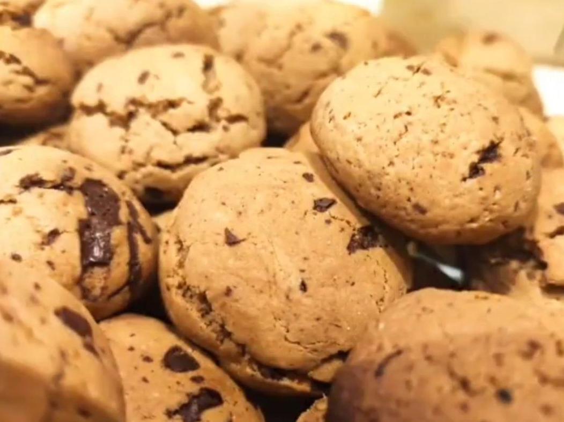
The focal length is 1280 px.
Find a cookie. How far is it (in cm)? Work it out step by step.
Position in the image: (276, 270)
Endpoints: (193, 180), (349, 348)
Span in the image = √((349 − 193)² + (348 − 180)²) = 229 px
Real span ≈ 4.9 cm
Depth = focal length × real span ÷ span in the image = 1280 × 4.9 ÷ 229 = 27.4 cm
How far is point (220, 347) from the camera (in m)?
0.280
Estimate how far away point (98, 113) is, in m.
0.309
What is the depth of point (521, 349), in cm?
24.1
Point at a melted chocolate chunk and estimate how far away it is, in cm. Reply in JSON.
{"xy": [365, 239], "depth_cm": 28.2}
